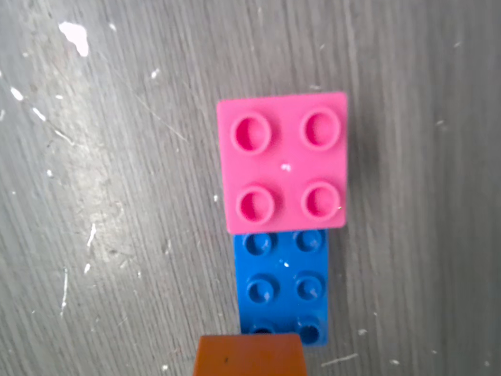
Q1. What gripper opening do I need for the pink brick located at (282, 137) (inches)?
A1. 1.2 inches

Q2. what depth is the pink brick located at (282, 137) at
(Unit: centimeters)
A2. 7.8 centimeters

